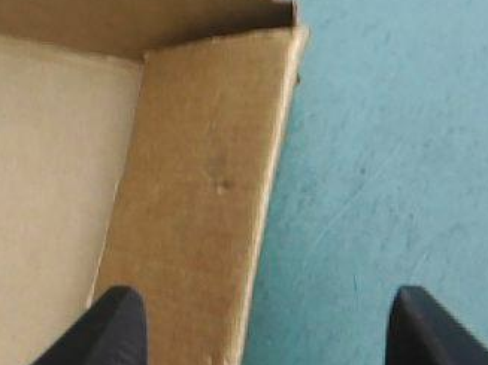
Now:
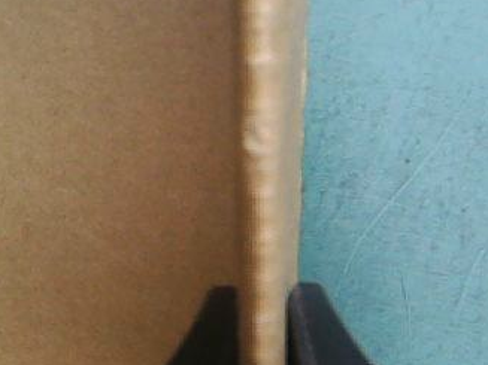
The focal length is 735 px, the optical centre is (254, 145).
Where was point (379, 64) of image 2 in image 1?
[342, 85]
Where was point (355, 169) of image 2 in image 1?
[317, 176]
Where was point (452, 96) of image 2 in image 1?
[405, 115]
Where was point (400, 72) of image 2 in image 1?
[360, 92]
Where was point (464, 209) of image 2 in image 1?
[412, 215]
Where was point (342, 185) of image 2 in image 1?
[303, 191]
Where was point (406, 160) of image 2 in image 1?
[362, 170]
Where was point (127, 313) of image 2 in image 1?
hidden
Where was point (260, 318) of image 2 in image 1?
moved
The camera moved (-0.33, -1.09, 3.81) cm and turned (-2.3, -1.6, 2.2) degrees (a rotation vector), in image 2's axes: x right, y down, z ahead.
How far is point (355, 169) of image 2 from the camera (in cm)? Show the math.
Match in image 1: (317, 176)
Lens distortion: small
Without the rotation = (317, 176) rotated by (2.3, 1.6, -2.2) degrees = (338, 144)
Shift in y = 144 - 169 = -25 px
Pixels from centre = 144 - 145 = -1 px
Depth = (focal length * move down - pixels from centre * move ahead) / shift = (735 * (-1.09) - (-1) * 3.81) / (-25) = (-801.15 - (-3.81)) / (-25) = -797.34 / (-25) = 31.9 cm
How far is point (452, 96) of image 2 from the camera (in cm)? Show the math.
Match in image 1: (405, 115)
Lens distortion: small
Without the rotation = (405, 115) rotated by (2.3, 1.6, -2.2) degrees = (425, 79)
Shift in x = 425 - 452 = -27 px
Pixels from centre = 425 - 254 = 171 px
Depth = (focal length * move right - pixels from centre * move ahead) / shift = (735 * (-0.33) - 171 * 3.81) / (-27) = (-242.55 - 651.51) / (-27) = -894.06 / (-27) = 33.1 cm
